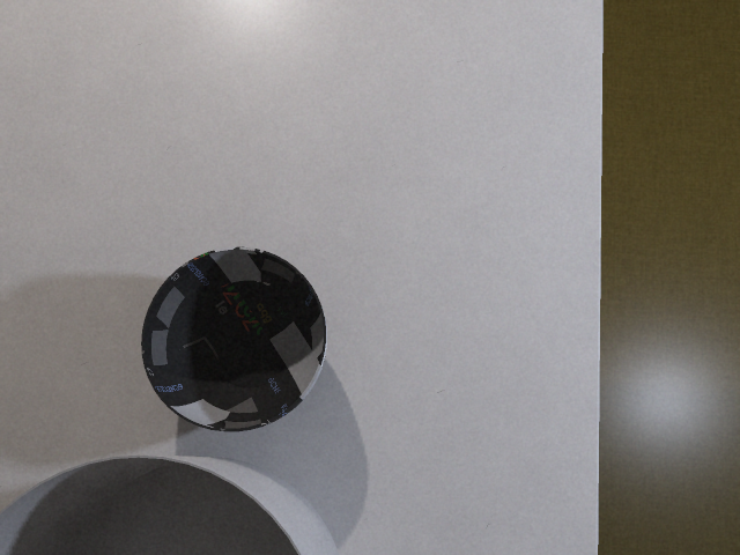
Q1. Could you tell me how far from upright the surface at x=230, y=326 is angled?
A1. About 90°

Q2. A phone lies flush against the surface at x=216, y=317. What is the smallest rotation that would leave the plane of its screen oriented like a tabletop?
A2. About 37°

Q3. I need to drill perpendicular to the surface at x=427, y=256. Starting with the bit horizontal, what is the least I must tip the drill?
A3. About 90°

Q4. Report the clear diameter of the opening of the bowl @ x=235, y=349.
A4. About 12.1 cm

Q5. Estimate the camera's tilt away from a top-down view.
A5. About 14°

